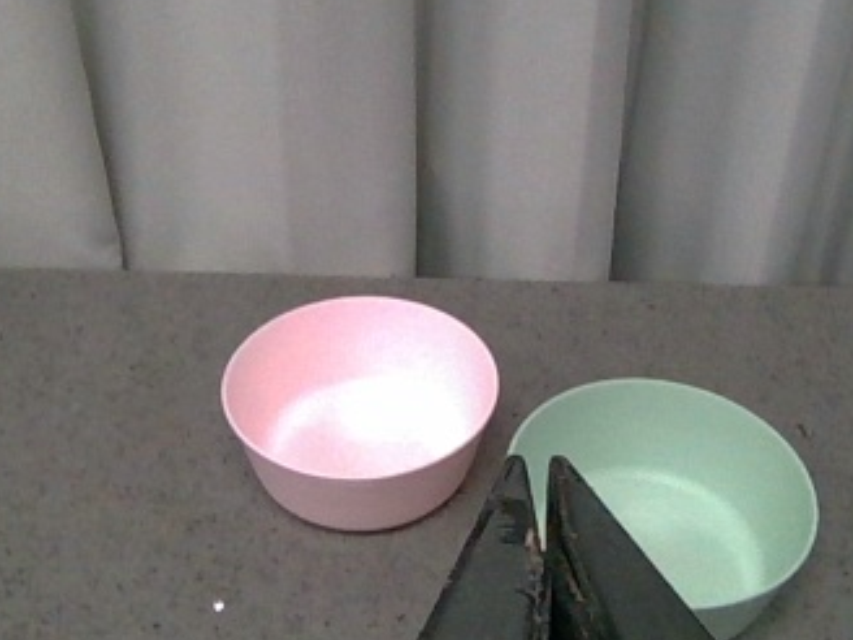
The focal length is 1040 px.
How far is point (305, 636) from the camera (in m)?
0.39
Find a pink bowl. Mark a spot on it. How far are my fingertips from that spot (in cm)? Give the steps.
Where the fingertips would meet: pixel (506, 484), depth ≈ 10.0 cm
Pink bowl: pixel (357, 401), depth ≈ 49.7 cm
Forward = object depth - fingertip depth = 49.7 - 10.0 = 39.7 cm
Right of the fingertips ≈ -4.0 cm
Down from the fingertips ≈ 4.9 cm
Total distance = √(forward² + right² + down²) = √(39.7² + (-4.0)² + 4.9²) = 40.2 cm
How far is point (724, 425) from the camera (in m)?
0.44
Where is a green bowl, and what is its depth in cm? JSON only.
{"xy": [703, 485], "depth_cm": 44.3}
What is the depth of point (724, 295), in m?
0.60
